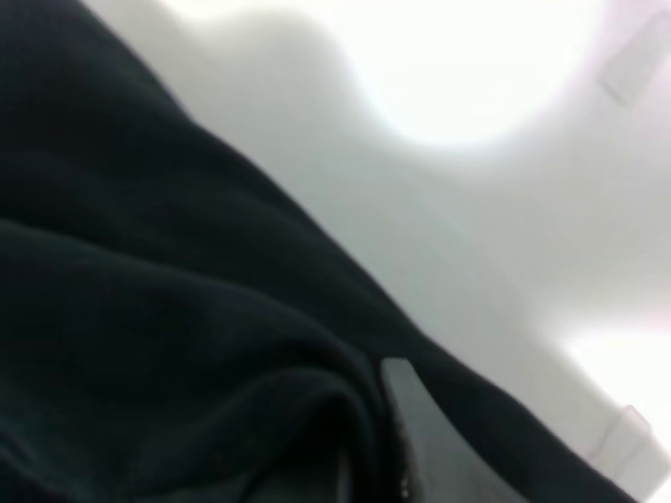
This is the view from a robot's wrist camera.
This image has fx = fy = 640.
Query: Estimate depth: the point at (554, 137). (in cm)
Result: approximately 19.7 centimetres
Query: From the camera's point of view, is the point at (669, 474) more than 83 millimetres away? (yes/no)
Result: yes
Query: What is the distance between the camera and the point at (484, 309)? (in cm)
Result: approximately 19.7 centimetres
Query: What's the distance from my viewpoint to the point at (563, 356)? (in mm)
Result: approximately 196 millimetres
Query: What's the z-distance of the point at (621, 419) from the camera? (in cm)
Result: approximately 19.6 centimetres
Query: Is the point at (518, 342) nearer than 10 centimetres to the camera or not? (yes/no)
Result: no
